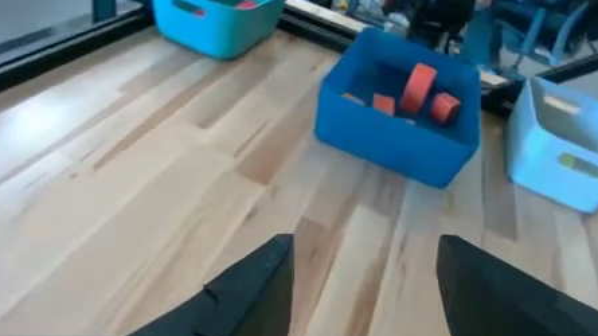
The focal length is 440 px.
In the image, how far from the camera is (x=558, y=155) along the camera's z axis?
0.491 metres

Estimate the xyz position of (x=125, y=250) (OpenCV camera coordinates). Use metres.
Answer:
(-0.129, 0.062, 0.335)

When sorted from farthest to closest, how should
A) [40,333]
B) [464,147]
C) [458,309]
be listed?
[464,147] > [40,333] > [458,309]

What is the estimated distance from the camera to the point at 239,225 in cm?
38.1

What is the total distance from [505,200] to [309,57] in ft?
1.193

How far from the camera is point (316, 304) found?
0.333 metres

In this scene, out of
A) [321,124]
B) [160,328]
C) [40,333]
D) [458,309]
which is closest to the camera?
[160,328]

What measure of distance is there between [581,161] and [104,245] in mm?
506

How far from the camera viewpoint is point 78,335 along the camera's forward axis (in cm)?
27.8

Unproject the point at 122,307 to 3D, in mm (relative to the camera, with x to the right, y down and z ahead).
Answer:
(-118, 94, 299)

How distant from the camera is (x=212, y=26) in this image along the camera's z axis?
1.870 feet

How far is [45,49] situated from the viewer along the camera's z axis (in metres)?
0.504

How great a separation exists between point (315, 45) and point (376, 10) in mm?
2394

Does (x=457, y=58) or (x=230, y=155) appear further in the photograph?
(x=457, y=58)

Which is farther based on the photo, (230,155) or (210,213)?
(230,155)

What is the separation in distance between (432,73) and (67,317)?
50.3cm

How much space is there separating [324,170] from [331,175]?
0.011 meters

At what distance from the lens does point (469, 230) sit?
17.47 inches

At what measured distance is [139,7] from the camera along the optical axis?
25.22 inches

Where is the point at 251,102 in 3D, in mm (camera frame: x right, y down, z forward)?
(-56, -79, 542)

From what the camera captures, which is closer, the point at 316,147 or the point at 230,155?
the point at 230,155

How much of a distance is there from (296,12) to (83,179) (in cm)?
51.8

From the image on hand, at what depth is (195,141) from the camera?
0.458m
